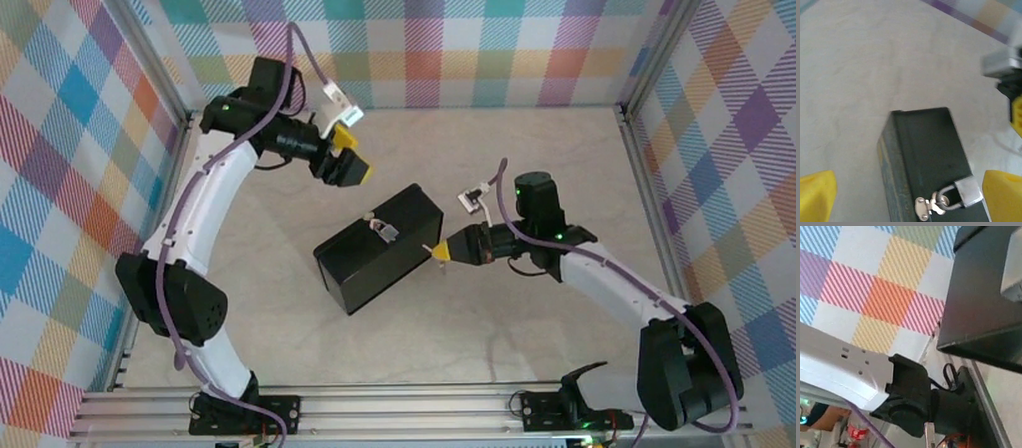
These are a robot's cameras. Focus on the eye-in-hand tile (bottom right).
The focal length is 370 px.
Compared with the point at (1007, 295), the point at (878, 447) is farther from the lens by 82.7 cm.
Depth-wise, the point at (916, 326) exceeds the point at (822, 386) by 37.1 cm.
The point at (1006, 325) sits 16.4 cm from the camera.
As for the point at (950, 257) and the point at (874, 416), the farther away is the point at (950, 257).
